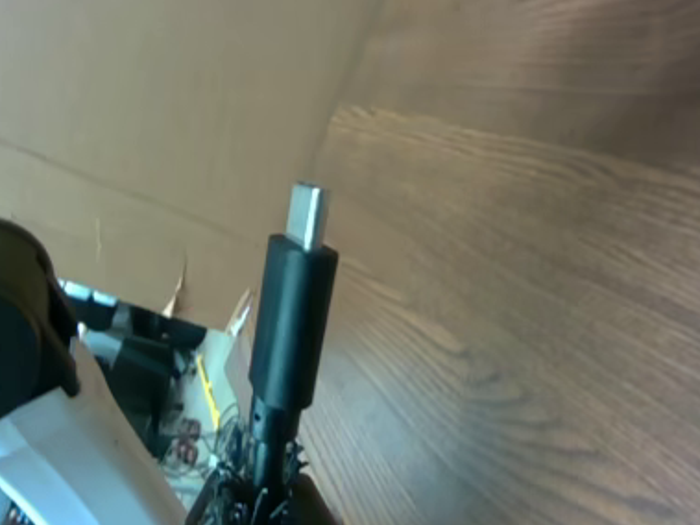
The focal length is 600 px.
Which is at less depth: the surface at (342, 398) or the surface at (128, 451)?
surface at (128, 451)
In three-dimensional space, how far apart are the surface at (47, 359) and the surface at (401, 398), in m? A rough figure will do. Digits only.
0.34
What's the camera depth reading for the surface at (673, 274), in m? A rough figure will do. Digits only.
0.35
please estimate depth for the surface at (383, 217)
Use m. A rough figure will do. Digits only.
0.64
